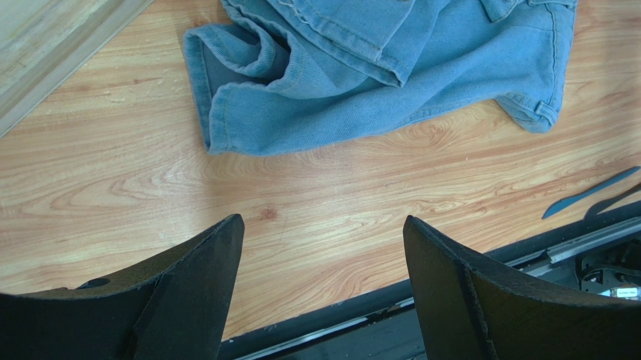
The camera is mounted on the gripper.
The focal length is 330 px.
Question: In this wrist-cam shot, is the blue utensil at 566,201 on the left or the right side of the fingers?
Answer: right

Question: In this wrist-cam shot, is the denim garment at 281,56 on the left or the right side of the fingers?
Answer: left

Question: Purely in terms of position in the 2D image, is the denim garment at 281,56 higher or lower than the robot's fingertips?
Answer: higher

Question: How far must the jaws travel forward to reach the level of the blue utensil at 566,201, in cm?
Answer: approximately 18 centimetres

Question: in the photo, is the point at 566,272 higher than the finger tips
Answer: no

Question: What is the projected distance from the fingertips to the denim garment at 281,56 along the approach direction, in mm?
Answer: approximately 145 millimetres

